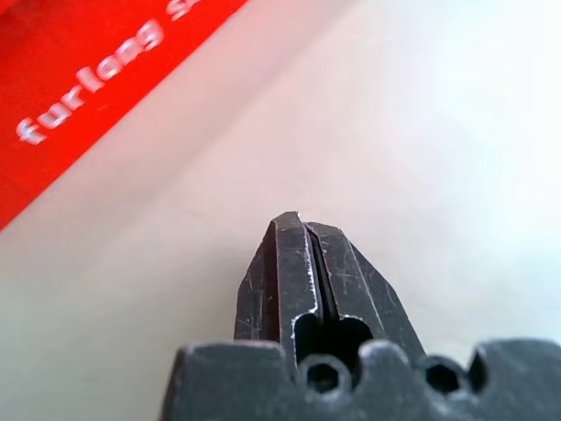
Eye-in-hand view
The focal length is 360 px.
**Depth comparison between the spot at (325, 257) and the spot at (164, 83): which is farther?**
Comparing how far the spot at (325, 257) and the spot at (164, 83) are from the camera, the farther is the spot at (164, 83).

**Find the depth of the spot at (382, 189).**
The camera is separated from the spot at (382, 189) by 119 millimeters.

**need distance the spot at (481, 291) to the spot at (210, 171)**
The spot at (210, 171) lies at a distance from the spot at (481, 291) of about 93 millimeters.

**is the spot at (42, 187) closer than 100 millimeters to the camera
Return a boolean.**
false

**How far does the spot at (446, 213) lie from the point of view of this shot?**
The z-distance from the camera to the spot at (446, 213) is 115 millimeters.

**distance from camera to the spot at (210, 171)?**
The spot at (210, 171) has a depth from the camera of 125 millimeters.

